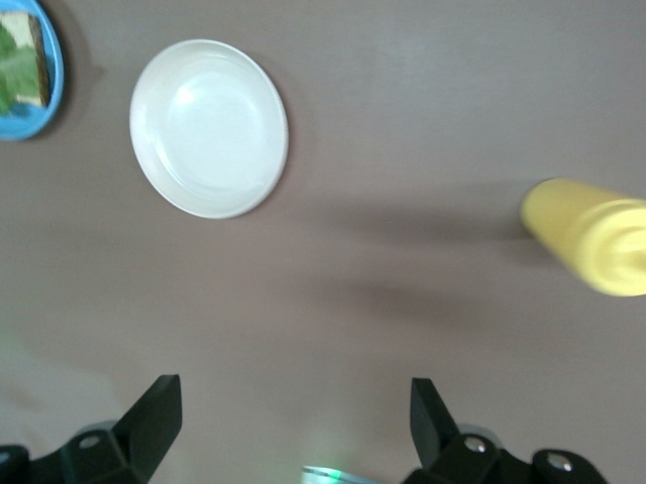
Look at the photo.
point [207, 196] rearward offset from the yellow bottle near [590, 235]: 225 millimeters
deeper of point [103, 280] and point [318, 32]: point [103, 280]
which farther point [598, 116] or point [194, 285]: point [194, 285]
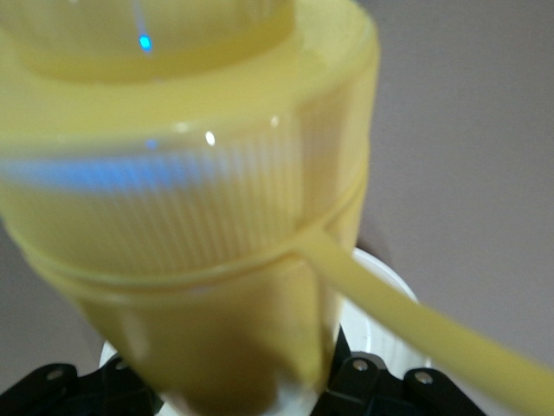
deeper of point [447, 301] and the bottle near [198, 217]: point [447, 301]
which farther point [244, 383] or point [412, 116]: point [412, 116]
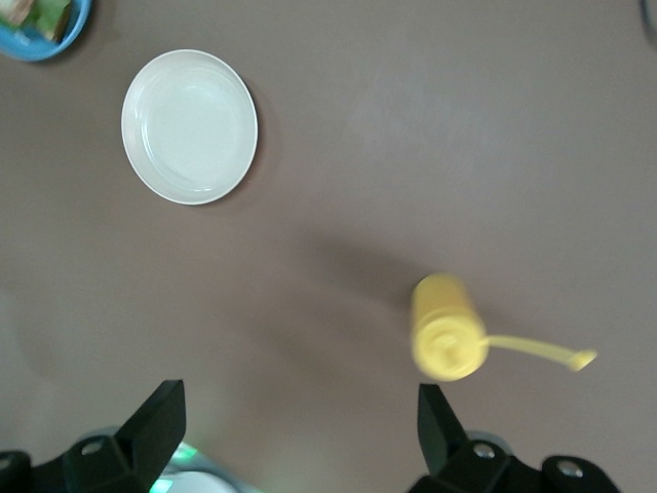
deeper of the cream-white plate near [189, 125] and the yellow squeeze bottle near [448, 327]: the cream-white plate
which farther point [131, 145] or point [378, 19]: point [131, 145]
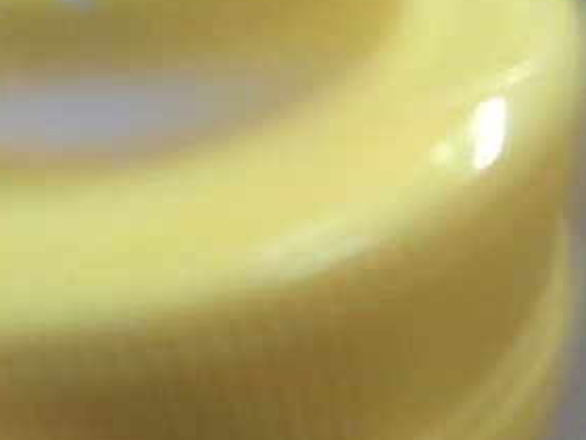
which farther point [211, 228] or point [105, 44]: point [105, 44]
